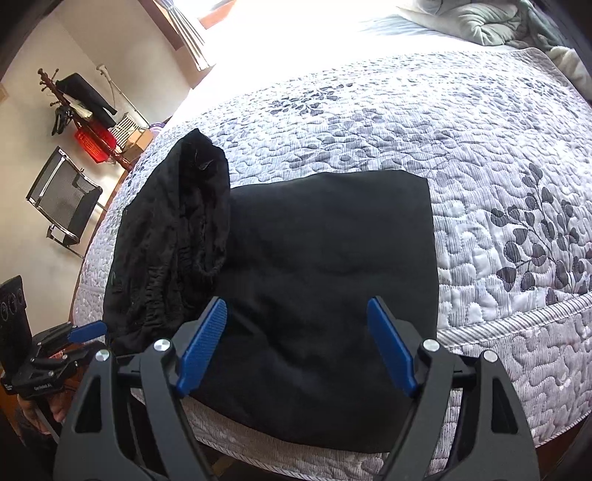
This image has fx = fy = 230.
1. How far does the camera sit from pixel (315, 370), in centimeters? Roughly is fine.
13 centimeters
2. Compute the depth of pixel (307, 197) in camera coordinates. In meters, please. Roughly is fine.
0.18 meters
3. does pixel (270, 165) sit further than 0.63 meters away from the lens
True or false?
False
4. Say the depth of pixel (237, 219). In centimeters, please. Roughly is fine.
19 centimeters
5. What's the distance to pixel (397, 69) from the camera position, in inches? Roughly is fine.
14 inches
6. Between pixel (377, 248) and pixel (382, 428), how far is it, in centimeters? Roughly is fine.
12 centimeters
